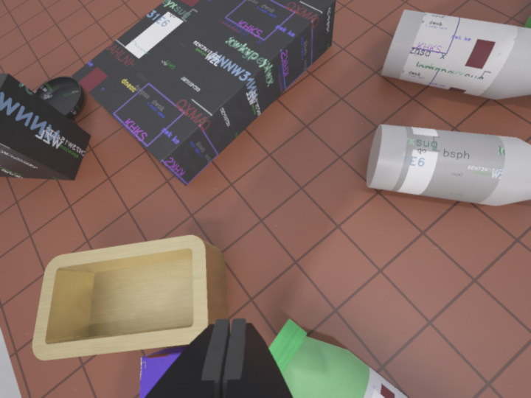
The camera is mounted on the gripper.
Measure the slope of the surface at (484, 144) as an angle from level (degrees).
13 deg

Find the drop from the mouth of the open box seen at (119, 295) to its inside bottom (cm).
3.4 centimetres

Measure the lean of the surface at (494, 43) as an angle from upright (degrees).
69 deg

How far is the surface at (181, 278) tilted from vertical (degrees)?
90 deg

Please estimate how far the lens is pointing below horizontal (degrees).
68 deg

